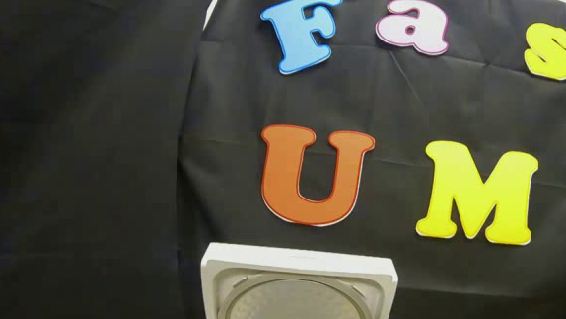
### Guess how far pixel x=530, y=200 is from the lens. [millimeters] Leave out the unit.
654

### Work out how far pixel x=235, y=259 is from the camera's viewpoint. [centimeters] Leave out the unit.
32.5

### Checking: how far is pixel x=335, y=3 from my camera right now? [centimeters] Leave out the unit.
89.0

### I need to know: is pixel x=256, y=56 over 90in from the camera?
No.

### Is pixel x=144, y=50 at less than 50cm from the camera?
No.

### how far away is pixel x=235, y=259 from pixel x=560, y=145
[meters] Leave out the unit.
0.885

